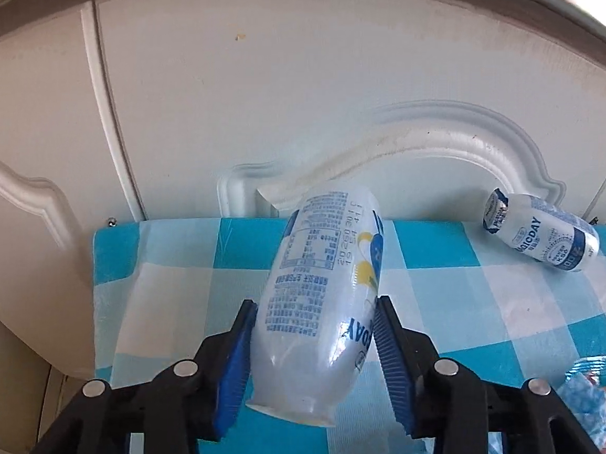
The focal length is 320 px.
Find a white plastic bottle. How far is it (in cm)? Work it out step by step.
Location: (316, 281)
Endpoints: (264, 289), (373, 313)
Size in the image = √((373 − 264)² + (313 − 289)²) = 112 px
Physical size ≈ 3.9 cm
Distance from the camera = focal length × physical size / size in the image = 320 × 3.9 / 112 = 11.1 cm
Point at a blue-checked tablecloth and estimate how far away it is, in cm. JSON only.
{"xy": [505, 313], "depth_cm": 16.9}
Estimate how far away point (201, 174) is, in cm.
18.8
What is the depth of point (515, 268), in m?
0.196
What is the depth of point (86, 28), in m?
0.111
